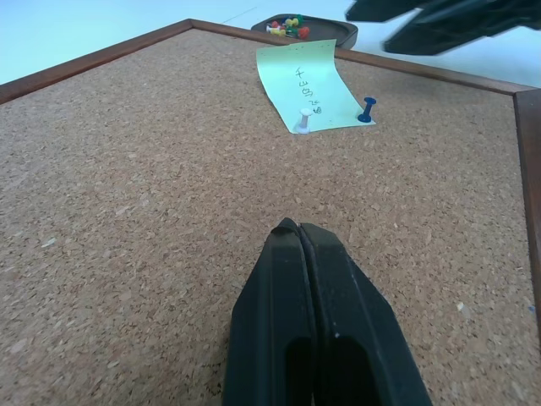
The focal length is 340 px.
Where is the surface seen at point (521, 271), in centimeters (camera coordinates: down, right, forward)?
(2.3, 8.5, 11.1)

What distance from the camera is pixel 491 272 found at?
0.111m

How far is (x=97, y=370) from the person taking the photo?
0.271 feet

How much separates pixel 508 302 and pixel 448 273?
0.019 meters

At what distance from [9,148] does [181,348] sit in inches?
5.19

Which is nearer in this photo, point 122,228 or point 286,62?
point 122,228

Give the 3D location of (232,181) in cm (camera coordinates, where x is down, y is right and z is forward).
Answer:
(-1.0, -1.6, 14.0)

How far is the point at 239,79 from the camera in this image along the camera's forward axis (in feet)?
0.715

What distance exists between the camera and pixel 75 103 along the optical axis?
0.185 metres

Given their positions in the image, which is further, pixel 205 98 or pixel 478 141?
pixel 205 98

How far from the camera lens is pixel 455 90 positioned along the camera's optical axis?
0.724ft

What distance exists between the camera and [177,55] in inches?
9.72

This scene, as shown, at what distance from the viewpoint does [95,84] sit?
205 millimetres

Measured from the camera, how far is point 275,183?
0.140 metres

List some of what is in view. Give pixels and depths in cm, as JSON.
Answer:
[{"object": "blue pin", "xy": [366, 111], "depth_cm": 18.1}, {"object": "white pin", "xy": [303, 122], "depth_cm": 17.4}]

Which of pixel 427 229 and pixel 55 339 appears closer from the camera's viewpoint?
pixel 55 339

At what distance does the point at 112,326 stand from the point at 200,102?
0.137 metres

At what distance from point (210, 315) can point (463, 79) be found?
238mm
